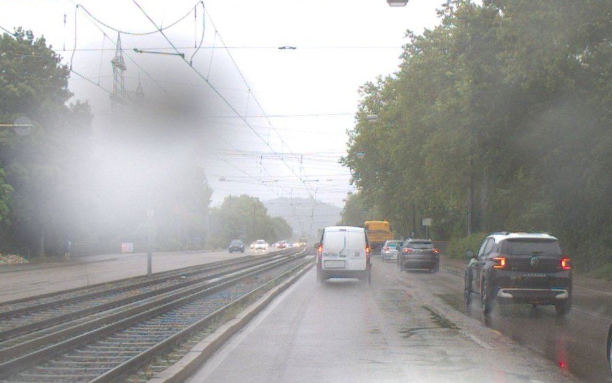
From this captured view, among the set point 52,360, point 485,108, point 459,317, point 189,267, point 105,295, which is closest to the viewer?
point 52,360

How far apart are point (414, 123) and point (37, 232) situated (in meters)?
29.0

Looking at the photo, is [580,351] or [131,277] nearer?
[580,351]

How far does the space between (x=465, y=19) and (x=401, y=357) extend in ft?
90.3

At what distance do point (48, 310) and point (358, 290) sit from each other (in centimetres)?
1051

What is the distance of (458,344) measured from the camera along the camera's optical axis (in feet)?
45.6

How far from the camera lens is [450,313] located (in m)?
19.4

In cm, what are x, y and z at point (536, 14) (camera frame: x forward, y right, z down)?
(2501, 576, -422)

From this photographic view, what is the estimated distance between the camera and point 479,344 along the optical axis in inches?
545

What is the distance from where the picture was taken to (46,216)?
71.8m

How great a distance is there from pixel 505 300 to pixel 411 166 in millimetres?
56646

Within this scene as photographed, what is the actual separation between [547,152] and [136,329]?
2790 centimetres

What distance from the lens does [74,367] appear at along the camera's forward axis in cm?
1324

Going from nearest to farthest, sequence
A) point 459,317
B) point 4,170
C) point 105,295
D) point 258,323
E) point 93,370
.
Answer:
point 93,370, point 258,323, point 459,317, point 105,295, point 4,170

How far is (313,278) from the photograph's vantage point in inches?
1216

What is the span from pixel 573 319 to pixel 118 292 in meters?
15.9

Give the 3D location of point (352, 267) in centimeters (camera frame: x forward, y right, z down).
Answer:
(3106, 145, 225)

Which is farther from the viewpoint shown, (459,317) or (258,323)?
(459,317)

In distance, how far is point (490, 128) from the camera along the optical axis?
39.6 m

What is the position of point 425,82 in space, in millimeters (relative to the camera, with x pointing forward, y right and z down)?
(64069, 7631, -6591)

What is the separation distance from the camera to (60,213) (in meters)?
74.4

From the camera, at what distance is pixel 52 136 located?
7287cm

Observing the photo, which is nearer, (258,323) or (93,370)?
(93,370)
